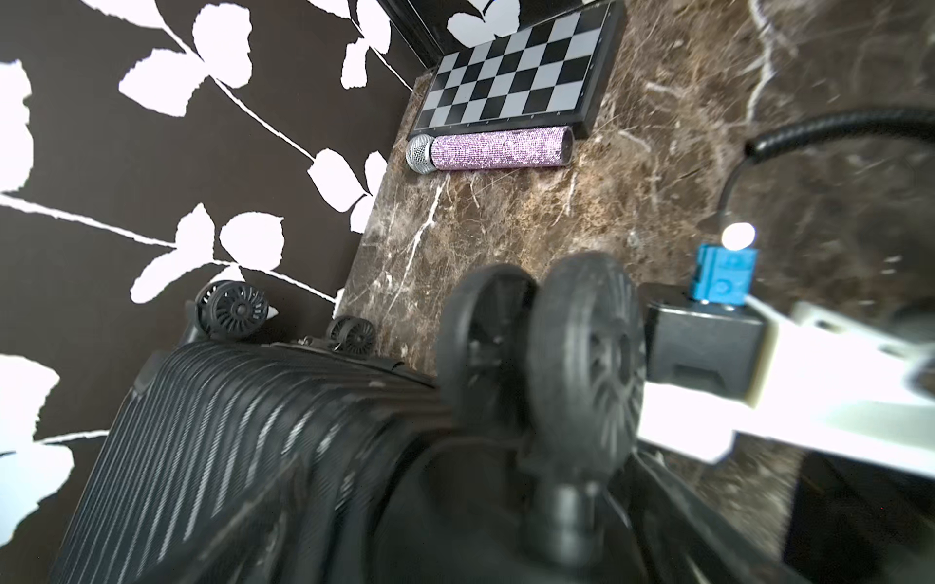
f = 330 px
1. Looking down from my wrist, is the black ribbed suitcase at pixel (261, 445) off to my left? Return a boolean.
true
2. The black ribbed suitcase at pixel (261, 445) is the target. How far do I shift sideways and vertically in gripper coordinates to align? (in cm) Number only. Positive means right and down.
[-9.6, 4.6]
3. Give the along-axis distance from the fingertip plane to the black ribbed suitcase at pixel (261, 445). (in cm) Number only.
4.5
